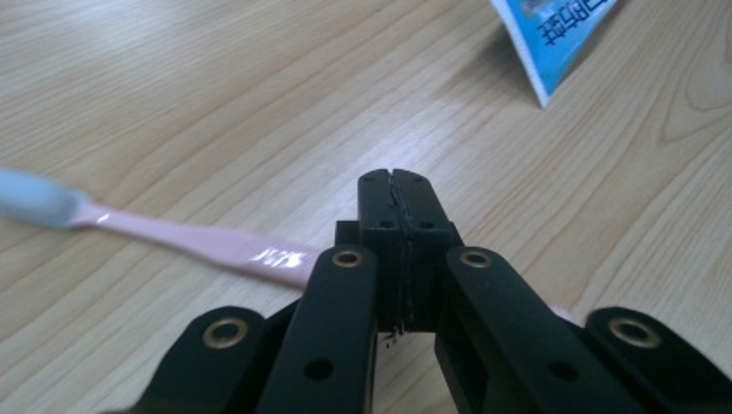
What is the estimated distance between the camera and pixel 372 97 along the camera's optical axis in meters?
0.154

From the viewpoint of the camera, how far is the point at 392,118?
0.151 m

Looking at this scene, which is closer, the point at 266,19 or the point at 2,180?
the point at 2,180

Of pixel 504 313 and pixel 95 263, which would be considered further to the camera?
pixel 95 263

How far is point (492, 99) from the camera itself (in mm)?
160

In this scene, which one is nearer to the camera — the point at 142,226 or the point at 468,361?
the point at 468,361

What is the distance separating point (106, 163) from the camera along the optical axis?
0.131m

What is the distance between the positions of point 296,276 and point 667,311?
129 millimetres

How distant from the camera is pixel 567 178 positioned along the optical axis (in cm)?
14.8

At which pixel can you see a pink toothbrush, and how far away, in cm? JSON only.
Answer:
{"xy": [204, 240], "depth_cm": 12.3}

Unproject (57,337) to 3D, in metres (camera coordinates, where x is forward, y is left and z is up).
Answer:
(0.108, 0.090, -0.038)

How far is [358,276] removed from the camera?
0.230 feet

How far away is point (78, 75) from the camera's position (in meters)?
0.145

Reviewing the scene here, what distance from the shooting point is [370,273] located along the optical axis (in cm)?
7.1

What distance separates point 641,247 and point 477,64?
0.100m

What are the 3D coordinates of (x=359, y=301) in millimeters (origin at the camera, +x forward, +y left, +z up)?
(64, 1, -16)

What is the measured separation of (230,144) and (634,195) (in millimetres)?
158

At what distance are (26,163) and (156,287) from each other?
0.219ft
